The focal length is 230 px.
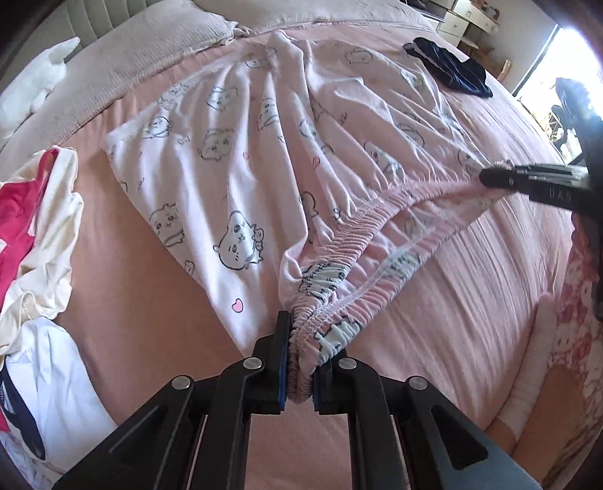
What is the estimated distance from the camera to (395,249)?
5.31 inches

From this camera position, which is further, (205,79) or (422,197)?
(205,79)

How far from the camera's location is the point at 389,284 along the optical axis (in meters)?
0.123

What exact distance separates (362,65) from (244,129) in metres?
0.206

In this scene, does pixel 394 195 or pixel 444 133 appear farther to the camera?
pixel 444 133

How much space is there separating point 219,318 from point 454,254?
0.186 meters

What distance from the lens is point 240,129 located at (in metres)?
0.161

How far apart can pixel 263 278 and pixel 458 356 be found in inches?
6.46

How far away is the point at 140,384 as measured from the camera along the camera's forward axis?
12.4 cm

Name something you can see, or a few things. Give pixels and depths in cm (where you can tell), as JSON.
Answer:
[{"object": "gathered elastic waistband", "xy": [358, 234], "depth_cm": 13.2}, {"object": "folded navy garment", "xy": [452, 71]}]

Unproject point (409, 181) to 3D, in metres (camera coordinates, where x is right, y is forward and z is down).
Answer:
(0.085, 0.157, -0.058)

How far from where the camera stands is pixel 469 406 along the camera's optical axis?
0.427 ft

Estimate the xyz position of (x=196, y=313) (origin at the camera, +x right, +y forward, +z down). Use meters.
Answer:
(-0.068, 0.143, 0.038)

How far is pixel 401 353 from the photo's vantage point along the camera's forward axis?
0.143 m

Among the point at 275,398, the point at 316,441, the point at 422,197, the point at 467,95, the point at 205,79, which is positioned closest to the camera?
the point at 275,398

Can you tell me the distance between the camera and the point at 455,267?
164 mm

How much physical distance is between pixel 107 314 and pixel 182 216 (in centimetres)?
10.7

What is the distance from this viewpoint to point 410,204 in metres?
0.148
